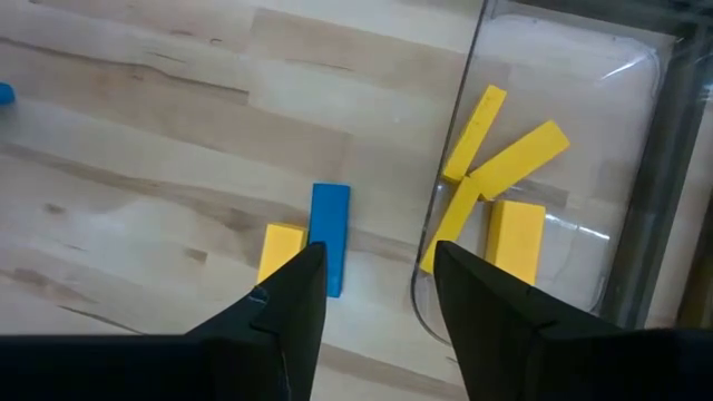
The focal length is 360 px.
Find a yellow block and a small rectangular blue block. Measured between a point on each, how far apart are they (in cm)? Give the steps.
Yellow block: at (471, 138), depth ~ 27.0 cm
Small rectangular blue block: at (330, 194), depth ~ 29.1 cm
Offset across the image ~ 11.5 cm
Depth offset = 29.1 - 27.0 = 2.1 cm
Distance = sqrt(offset across the image**2 + depth offset**2) = sqrt(11.5**2 + 2.1**2) = 11.7 cm
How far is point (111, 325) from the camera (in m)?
0.323
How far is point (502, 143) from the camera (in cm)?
29.3
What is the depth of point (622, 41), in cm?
28.5
